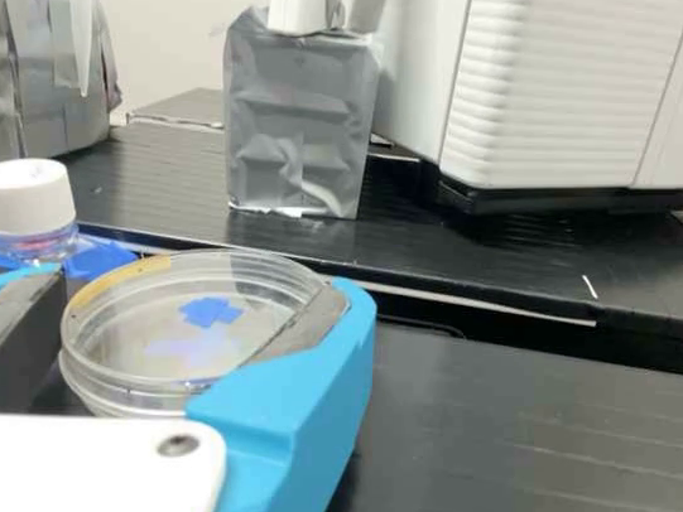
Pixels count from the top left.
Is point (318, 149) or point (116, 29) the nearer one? point (318, 149)
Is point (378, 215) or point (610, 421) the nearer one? point (610, 421)
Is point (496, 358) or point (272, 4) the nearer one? point (496, 358)
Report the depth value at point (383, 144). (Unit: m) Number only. 0.530
